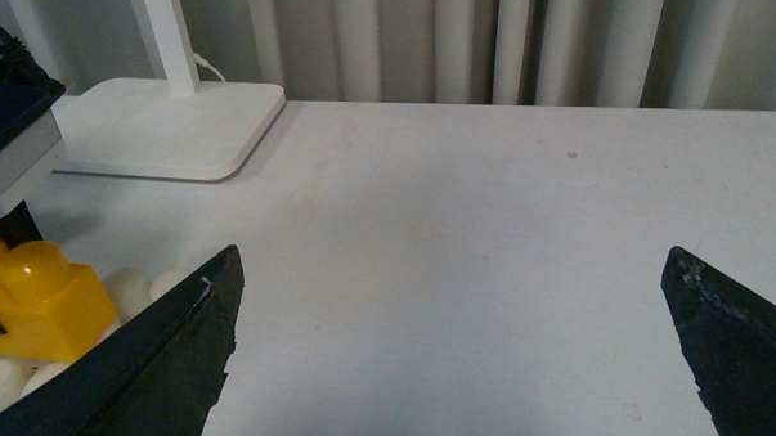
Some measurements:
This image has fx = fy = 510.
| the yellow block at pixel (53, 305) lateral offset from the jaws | left: 160 mm |
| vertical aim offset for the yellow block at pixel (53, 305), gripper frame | down: 103 mm |
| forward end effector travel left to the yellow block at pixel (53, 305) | 81 mm |
